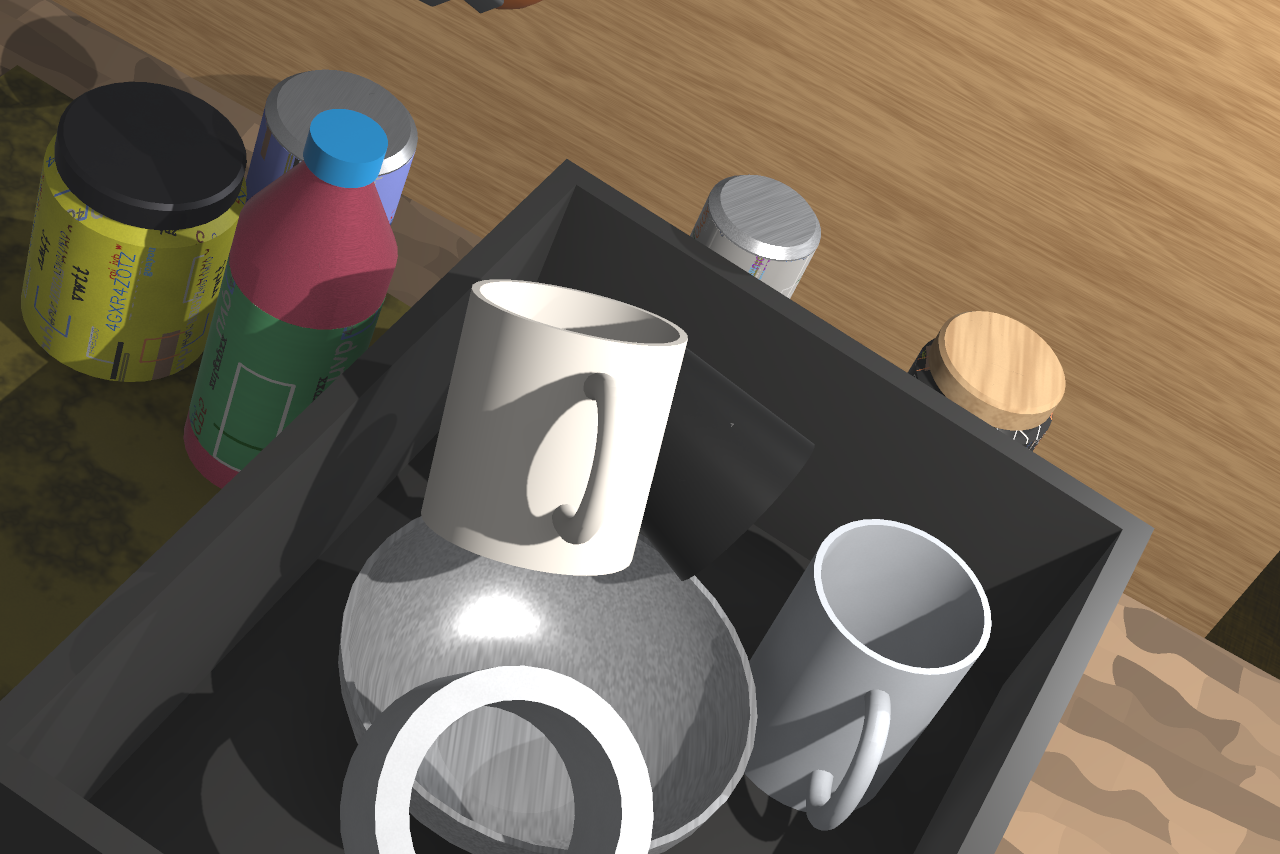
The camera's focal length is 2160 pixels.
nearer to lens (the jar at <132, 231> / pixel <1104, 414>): jar at <132, 231>
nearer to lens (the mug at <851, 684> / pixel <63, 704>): pixel <63, 704>
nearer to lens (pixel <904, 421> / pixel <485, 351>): pixel <485, 351>
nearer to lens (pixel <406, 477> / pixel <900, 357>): pixel <406, 477>
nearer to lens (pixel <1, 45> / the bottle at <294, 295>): bottle at <294, 295>
